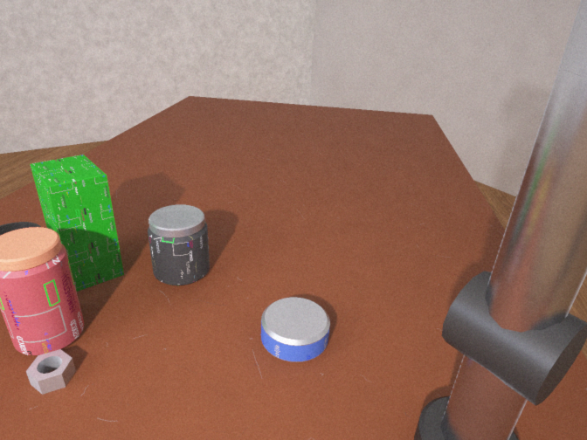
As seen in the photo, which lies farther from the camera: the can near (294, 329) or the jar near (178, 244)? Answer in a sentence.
Between the can near (294, 329) and the jar near (178, 244), the one lying at greater depth is the jar.
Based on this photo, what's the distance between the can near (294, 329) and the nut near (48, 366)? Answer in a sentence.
Measured point to point, the can near (294, 329) and the nut near (48, 366) are 279 mm apart.
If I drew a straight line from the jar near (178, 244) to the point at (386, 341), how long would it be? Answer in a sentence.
Measured in 3D, the distance from the jar near (178, 244) to the point at (386, 341) is 305 mm.
